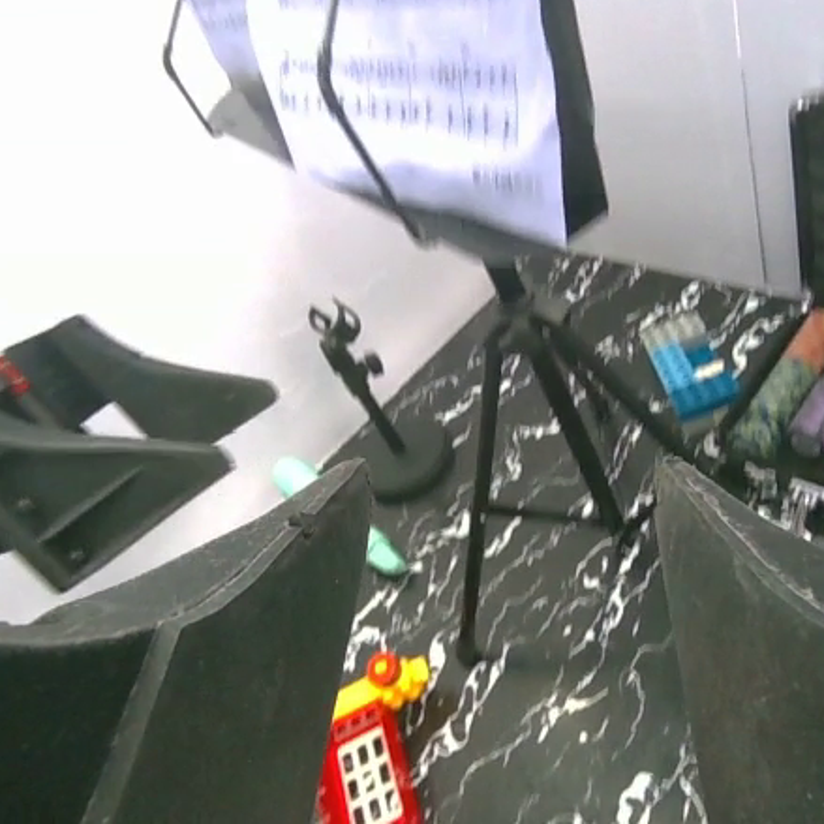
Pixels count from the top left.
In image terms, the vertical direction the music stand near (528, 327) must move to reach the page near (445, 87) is up.
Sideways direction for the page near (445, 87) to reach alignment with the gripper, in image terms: right.
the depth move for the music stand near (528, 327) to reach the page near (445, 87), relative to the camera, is closer
